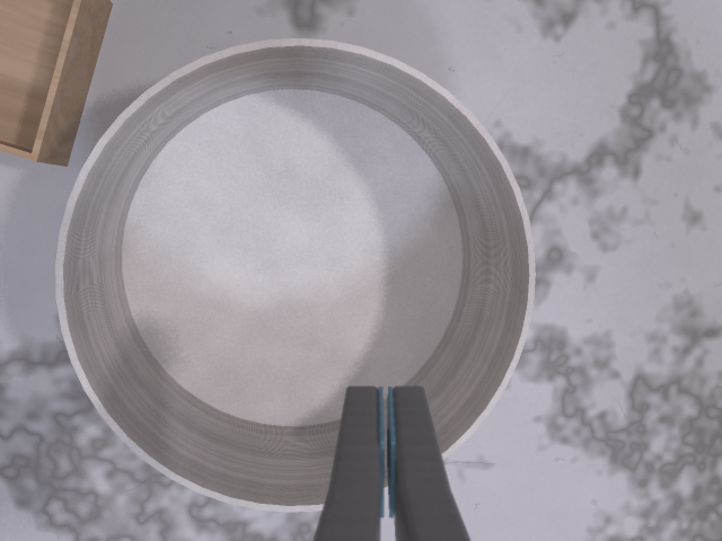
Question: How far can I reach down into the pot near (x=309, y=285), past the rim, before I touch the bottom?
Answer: 6.2 cm.

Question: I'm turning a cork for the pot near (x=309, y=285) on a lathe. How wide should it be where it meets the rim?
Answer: 13.1 cm.

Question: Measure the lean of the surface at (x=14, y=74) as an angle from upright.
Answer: 90°.

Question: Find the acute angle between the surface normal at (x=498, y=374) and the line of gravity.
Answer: 89°.

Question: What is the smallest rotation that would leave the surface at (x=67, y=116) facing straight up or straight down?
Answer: 90°.

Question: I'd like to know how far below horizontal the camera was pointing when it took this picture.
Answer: 79°.

